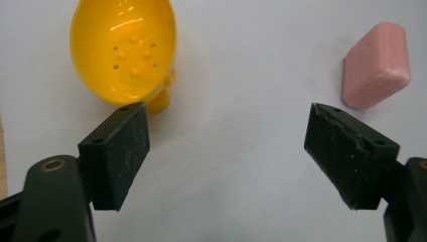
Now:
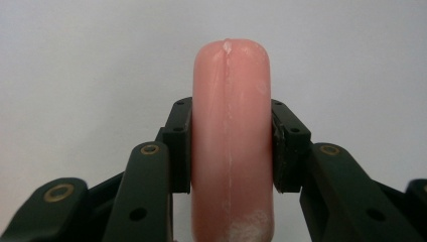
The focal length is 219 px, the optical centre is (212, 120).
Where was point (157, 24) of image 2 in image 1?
[297, 13]
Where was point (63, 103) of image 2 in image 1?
[237, 30]
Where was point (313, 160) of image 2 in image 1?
on the gripper
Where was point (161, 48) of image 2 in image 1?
[299, 24]
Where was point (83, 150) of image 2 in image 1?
[245, 57]
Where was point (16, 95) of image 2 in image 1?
[210, 17]
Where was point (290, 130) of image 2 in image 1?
on the gripper
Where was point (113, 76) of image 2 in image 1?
[268, 27]
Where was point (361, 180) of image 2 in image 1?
on the gripper
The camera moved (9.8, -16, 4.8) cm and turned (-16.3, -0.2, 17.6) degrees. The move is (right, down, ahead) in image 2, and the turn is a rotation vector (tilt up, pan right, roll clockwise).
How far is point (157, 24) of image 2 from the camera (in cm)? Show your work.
Match in image 1: (297, 13)
Lens distortion: small
Without the rotation = (297, 13) rotated by (16.3, 0.2, -17.6) degrees = (262, -108)
Shift in y = -108 − 24 = -132 px
Pixels from centre = -108 − 120 = -228 px
Depth = (focal length × move down − pixels from centre × move ahead) ÷ shift = (219 × (-16) − (-228) × 4.8) ÷ (-132) = (-3504 − (-1094.4)) ÷ (-132) = -2409.6 ÷ (-132) = 18.3 cm
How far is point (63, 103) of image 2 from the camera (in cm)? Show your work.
Match in image 1: (237, 30)
Lens distortion: small
Without the rotation = (237, 30) rotated by (16.3, 0.2, -17.6) degrees = (198, -59)
Shift in y = -59 − 103 = -162 px
Pixels from centre = -59 − 120 = -179 px
Depth = (focal length × move down − pixels from centre × move ahead) ÷ shift = (219 × (-16) − (-179) × 4.8) ÷ (-162) = (-3504 − (-859.2)) ÷ (-162) = -2644.8 ÷ (-162) = 16.3 cm
